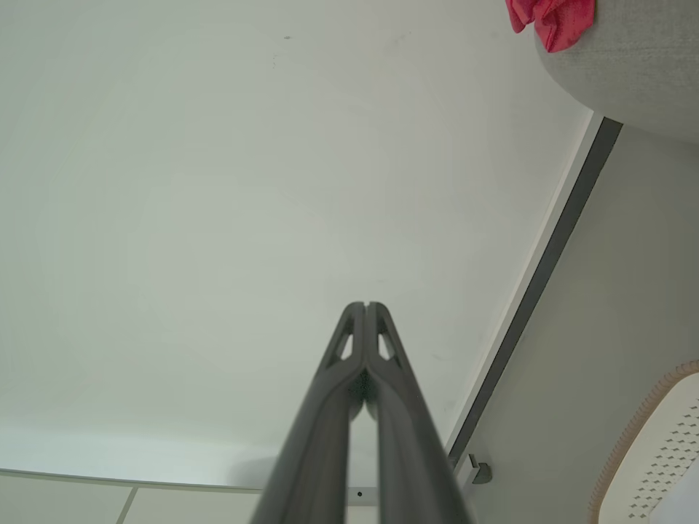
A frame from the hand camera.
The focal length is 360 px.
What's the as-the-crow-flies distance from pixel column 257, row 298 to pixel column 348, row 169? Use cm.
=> 34.0 centimetres
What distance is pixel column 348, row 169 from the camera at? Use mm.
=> 656 millimetres
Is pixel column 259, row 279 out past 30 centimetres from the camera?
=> yep
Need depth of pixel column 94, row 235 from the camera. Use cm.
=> 70.8 centimetres
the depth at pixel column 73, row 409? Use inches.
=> 36.9 inches
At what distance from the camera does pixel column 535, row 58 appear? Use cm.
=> 57.3 centimetres
